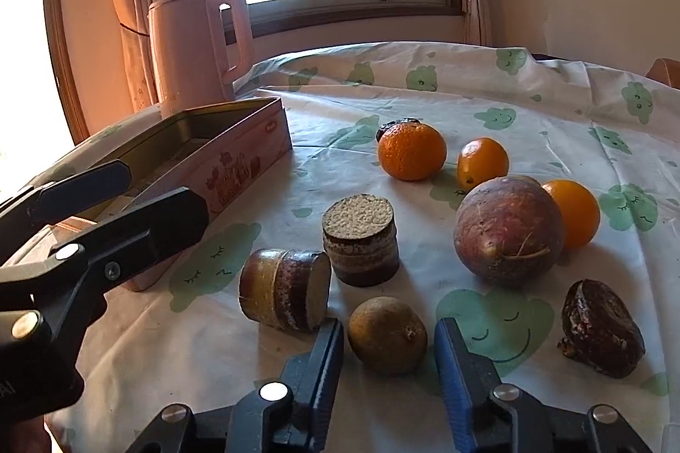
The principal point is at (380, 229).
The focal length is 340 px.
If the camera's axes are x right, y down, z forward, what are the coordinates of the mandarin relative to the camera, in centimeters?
(1.6, -5.7, 21.2)
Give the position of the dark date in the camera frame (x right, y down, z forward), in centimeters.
(7.2, 3.3, 9.4)
